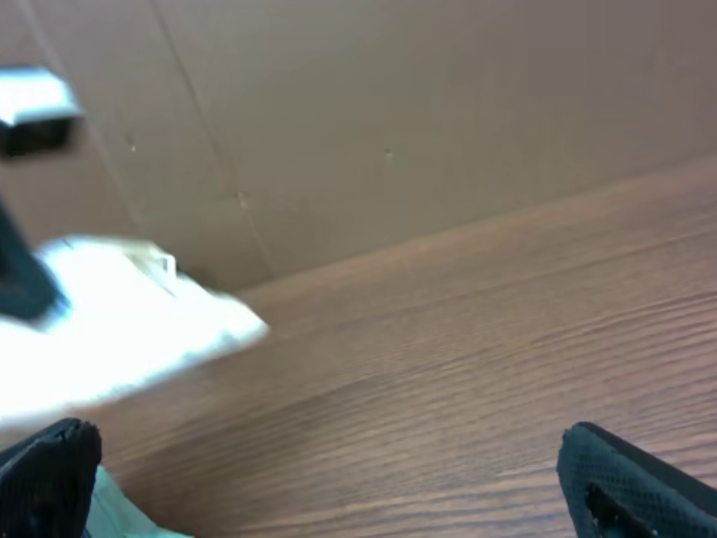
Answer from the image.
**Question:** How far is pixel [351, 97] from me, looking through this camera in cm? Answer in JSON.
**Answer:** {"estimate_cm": 56}

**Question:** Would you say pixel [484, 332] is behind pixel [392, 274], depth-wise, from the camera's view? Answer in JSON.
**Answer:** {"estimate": false}

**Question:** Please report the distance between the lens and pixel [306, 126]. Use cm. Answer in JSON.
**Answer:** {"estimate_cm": 57}

